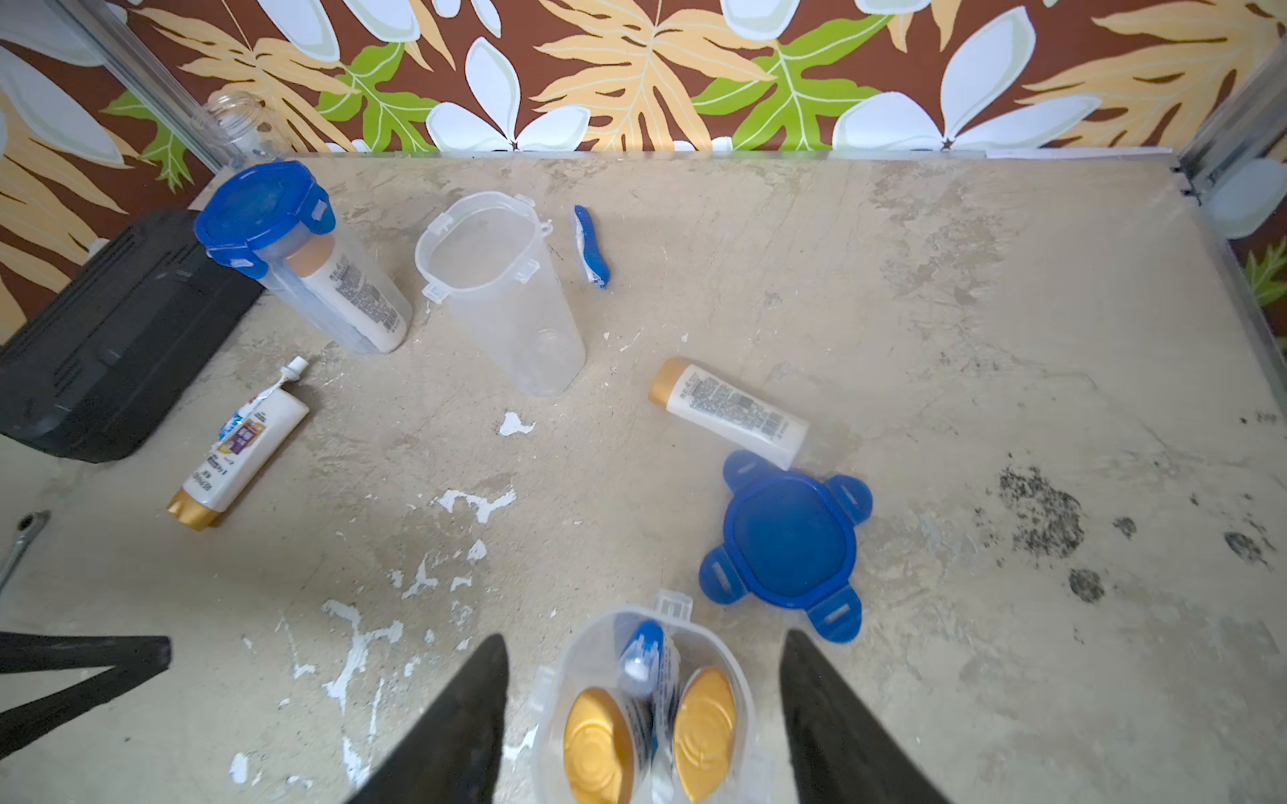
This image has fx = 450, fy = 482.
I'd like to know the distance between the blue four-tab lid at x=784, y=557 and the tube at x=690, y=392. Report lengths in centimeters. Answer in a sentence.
The vector from the blue four-tab lid at x=784, y=557 to the tube at x=690, y=392 has a length of 12.6 cm.
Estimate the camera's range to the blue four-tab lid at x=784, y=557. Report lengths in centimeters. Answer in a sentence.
The camera sees the blue four-tab lid at x=784, y=557 at a depth of 30.2 cm.
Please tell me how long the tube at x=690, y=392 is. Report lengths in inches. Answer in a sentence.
The physical length of the tube at x=690, y=392 comes to roughly 4.6 in.
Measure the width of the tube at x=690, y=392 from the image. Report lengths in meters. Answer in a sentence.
The estimated width of the tube at x=690, y=392 is 0.035 m.
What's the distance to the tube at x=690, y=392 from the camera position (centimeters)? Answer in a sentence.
The distance from the camera to the tube at x=690, y=392 is 34.5 cm.
